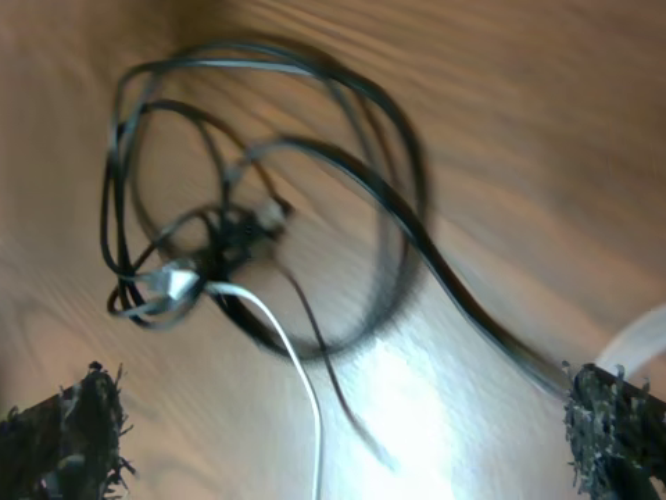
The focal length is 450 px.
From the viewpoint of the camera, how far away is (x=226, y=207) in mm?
263

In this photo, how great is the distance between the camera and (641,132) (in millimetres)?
155

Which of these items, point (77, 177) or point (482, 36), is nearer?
point (482, 36)

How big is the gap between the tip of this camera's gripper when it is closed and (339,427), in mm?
147

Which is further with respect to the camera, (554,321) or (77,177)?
(77,177)

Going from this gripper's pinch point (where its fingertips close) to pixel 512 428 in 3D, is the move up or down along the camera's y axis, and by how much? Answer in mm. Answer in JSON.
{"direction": "down", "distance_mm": 39}

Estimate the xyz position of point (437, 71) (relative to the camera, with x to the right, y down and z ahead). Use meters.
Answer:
(0.045, -0.077, 0.192)

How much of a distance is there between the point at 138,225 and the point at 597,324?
277 millimetres

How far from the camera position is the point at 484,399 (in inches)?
7.50

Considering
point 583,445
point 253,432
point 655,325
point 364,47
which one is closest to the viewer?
point 583,445

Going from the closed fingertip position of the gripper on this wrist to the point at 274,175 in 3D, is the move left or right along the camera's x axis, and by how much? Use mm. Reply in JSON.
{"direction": "left", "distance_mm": 32}

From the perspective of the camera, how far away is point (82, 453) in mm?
83

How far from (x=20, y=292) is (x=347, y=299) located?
34.5cm

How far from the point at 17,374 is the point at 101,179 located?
231 millimetres

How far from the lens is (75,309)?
359mm

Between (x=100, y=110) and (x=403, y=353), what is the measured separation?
27.6cm

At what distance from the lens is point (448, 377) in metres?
0.198

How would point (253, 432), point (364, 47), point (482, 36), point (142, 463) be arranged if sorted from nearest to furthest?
point (482, 36) < point (364, 47) < point (253, 432) < point (142, 463)

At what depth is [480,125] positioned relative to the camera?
0.605 feet

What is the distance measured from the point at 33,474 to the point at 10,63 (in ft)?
1.465

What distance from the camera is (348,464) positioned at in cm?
22.9

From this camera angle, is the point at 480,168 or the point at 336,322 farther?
the point at 336,322

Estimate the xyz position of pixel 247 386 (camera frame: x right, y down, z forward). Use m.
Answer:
(-0.050, 0.080, 0.263)

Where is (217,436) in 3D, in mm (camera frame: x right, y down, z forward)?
(-72, 116, 280)

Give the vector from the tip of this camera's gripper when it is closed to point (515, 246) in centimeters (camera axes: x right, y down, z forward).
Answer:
(7.3, -3.6, 8.5)

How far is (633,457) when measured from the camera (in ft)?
0.225

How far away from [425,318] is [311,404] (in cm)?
8.3
